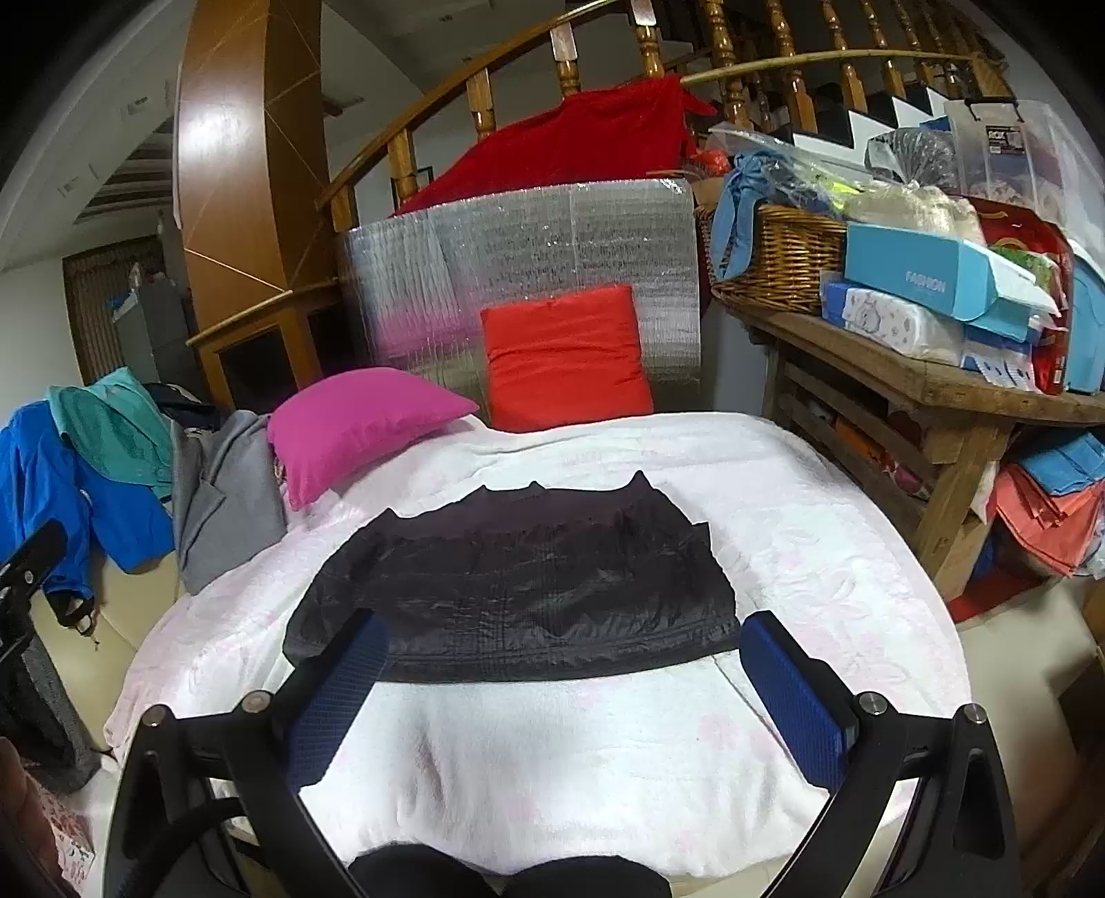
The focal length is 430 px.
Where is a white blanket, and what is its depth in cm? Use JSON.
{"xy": [587, 746], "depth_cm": 34.2}
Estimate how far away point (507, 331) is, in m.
1.083
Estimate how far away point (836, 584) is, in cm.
45.0
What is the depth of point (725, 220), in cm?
65.0
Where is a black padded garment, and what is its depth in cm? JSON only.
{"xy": [518, 587], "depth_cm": 45.4}
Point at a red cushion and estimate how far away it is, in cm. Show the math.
Position in the image: (566, 359)
Edges: (486, 373), (640, 348)
Span in the image = sqrt((640 - 486)^2 + (373 - 348)^2) = 156 px
Real span ≈ 40.9 cm
Distance from the camera = focal length * real span / span in the image = 430 * 40.9 / 156 = 112.7 cm
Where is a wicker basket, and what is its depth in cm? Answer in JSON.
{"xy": [780, 255], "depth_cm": 65.3}
